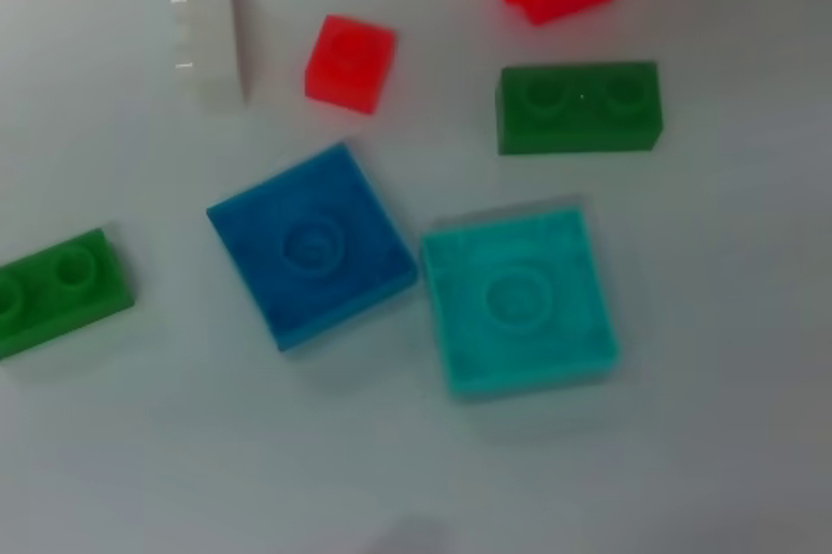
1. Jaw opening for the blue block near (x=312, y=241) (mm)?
32 millimetres
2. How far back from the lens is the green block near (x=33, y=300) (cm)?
22.0 centimetres
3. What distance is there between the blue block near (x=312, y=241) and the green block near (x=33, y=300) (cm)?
5.8 centimetres
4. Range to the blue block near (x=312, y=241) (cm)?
21.9 centimetres
